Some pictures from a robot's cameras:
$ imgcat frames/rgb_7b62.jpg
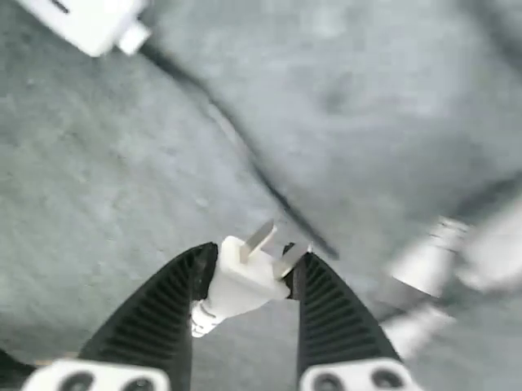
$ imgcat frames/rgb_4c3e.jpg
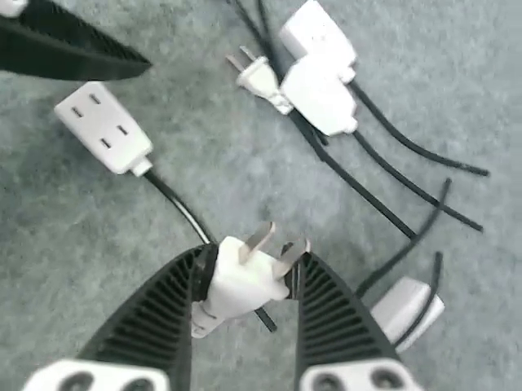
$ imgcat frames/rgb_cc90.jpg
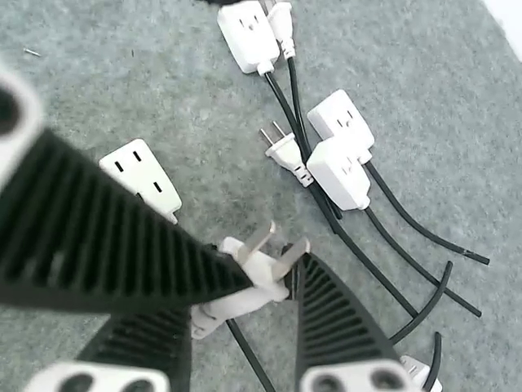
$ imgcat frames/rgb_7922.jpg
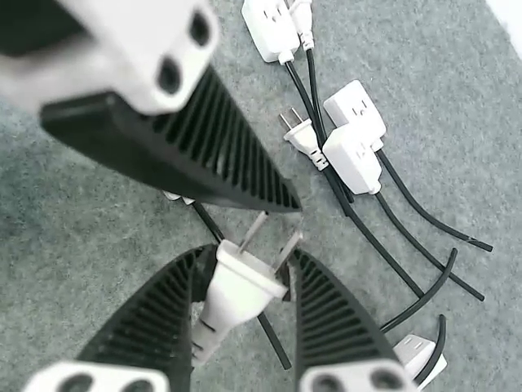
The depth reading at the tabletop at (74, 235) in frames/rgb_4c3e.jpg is 21.5 cm.
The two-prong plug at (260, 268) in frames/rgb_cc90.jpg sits 11.3 cm from the camera.
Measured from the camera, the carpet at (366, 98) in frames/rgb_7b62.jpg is 15.7 cm away.
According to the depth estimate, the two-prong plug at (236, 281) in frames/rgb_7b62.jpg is 11.0 cm from the camera.
